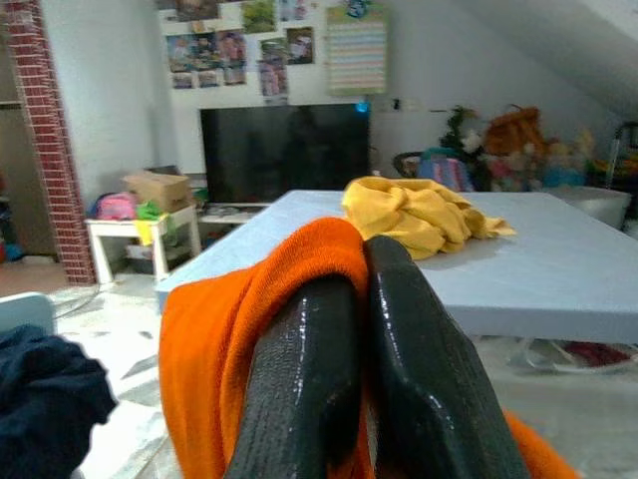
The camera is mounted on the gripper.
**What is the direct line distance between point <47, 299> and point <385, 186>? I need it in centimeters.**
The distance is about 73.2 centimeters.

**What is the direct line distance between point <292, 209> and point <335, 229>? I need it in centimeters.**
The distance is about 92.6 centimeters.

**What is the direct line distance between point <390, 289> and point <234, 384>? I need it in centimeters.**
The distance is about 3.1 centimeters.

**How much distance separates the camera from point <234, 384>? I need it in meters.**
Its depth is about 0.069 meters.

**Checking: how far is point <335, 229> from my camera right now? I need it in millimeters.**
About 81 millimeters from the camera.

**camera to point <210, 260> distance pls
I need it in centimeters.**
Approximately 67.6 centimeters.

